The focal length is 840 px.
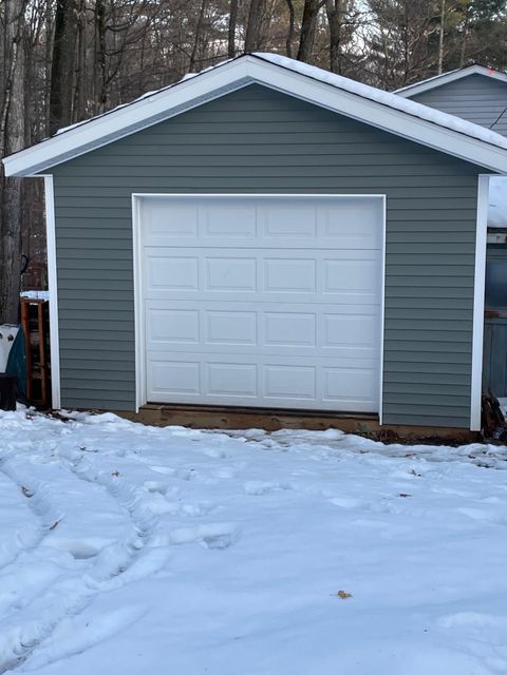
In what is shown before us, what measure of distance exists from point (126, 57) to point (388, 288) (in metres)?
21.2

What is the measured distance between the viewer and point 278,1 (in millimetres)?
29141

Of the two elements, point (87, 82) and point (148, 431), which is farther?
point (87, 82)

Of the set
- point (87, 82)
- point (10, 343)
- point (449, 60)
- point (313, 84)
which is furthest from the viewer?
point (449, 60)

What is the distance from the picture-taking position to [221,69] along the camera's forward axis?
26.2 feet

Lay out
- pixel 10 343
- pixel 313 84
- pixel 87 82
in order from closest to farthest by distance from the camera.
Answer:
1. pixel 313 84
2. pixel 10 343
3. pixel 87 82

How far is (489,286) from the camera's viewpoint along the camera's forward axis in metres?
9.86

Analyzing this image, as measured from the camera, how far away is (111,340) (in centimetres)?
876

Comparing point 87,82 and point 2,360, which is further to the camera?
point 87,82

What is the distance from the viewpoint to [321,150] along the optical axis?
26.4ft

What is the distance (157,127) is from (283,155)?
1305mm

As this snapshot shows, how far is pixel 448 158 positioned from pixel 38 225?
25041 mm

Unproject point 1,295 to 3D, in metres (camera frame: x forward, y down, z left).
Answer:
(11.60, -0.58, 3.50)

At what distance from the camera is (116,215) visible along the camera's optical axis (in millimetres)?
8594

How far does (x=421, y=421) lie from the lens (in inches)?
323

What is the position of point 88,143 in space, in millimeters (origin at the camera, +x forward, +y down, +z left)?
(8398, -1948, 1661)

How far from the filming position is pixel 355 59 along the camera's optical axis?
2984cm

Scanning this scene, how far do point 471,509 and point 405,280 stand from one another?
11.1 feet

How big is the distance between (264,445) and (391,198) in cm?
265

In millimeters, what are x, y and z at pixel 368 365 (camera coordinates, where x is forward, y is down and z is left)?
(8461, 283, -1160)

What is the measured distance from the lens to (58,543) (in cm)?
444

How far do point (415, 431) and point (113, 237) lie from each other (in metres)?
3.64

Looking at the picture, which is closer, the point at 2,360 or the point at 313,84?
the point at 313,84
